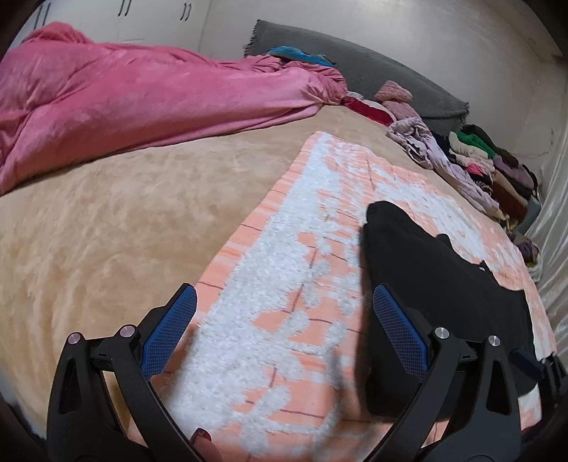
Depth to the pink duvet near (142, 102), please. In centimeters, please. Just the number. 25.6
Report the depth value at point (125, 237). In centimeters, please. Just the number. 16.4
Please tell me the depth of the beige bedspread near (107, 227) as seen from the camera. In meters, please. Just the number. 0.164
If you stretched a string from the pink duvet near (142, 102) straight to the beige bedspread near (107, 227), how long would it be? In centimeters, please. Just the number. 22.7
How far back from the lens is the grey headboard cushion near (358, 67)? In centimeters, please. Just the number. 144.6
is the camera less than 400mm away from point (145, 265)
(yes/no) yes
